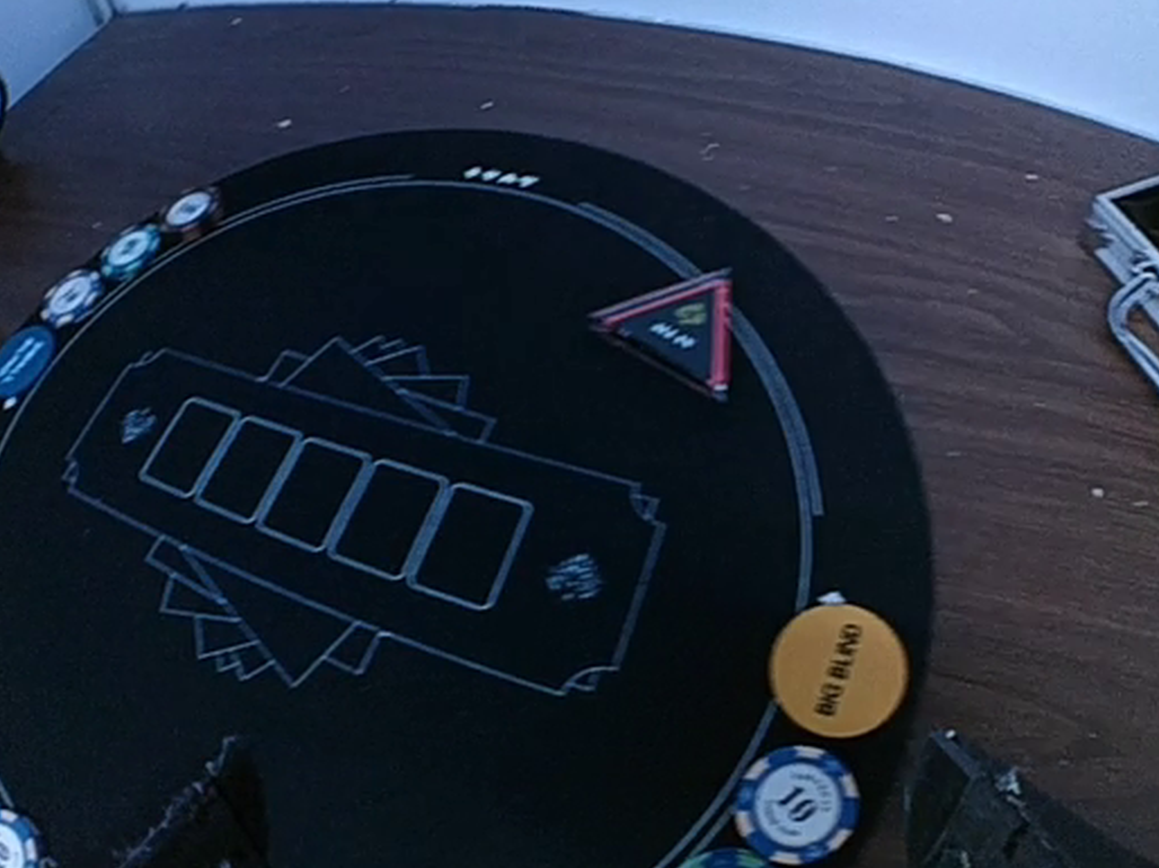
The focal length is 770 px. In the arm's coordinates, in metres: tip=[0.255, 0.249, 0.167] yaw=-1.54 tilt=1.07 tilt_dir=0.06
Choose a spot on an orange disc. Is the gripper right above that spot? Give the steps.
Orange disc: pixel (837, 659)
Spot straight below the gripper: (623, 853)
Gap right in the image ≈ 0.076 m
Gap up in the image ≈ 0.061 m
Image right, in the arm's axes = (cos(yaw), sin(yaw)) = (cos(-1.54), sin(-1.54)) = (0.031, -1.000)
Image up, in the arm's axes = (-sin(yaw), cos(yaw)) = (1.000, 0.031)
Move = gap right × image right + gap up × image up = 0.076 × (0.031, -1.000) + 0.061 × (1.000, 0.031) = (0.063, -0.074) m
Target = tip + move = (0.255, 0.249) + (0.063, -0.074) = (0.318, 0.175) m
Distance to move = √(0.063² + (-0.074)²) = 0.097 m
Lined up (within 0.02 m)? 0.097 ≥ 0.02, so no
